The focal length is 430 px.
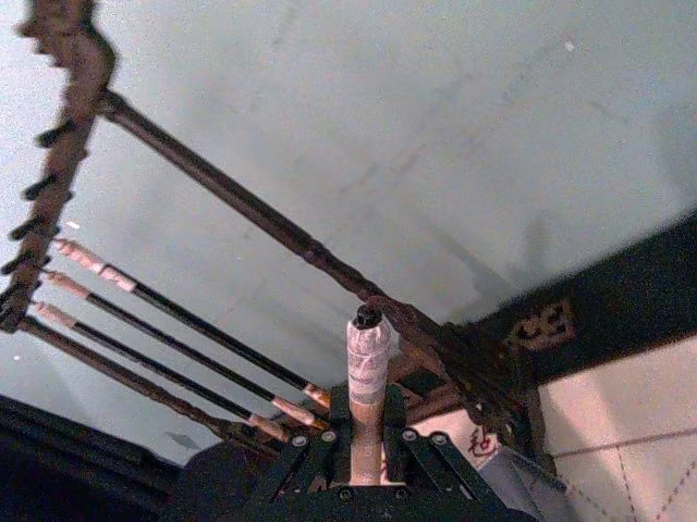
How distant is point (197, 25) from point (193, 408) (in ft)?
1.048

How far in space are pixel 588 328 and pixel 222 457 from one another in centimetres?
66.8

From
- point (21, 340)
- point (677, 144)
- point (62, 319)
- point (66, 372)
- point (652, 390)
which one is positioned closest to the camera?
point (652, 390)

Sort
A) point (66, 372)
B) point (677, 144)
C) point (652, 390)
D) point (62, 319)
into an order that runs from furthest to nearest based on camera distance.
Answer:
point (66, 372) → point (62, 319) → point (677, 144) → point (652, 390)

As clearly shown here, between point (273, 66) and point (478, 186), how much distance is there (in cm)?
16.8

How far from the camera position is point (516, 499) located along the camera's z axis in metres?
0.214

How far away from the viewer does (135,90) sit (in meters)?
0.316

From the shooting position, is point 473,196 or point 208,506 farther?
point 208,506

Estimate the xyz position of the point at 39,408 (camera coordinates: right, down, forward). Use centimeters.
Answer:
(-62.7, 30.1, 86.9)

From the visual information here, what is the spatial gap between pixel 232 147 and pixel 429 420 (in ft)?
0.945

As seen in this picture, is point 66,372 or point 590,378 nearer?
point 590,378

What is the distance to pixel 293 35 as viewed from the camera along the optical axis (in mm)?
267

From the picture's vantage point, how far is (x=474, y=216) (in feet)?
1.118

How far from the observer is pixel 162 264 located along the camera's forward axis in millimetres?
461

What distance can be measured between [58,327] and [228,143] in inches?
18.23

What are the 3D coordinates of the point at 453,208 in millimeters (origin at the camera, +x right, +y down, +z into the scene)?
(85, -42, 338)

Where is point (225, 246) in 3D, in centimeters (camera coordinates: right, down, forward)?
(-11.8, -1.5, 42.1)

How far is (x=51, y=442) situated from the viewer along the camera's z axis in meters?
0.867

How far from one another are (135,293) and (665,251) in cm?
36.1

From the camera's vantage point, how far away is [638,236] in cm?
32.2

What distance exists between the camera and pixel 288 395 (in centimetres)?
60.9

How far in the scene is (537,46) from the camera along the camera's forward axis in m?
0.247

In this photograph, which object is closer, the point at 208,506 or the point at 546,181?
the point at 546,181
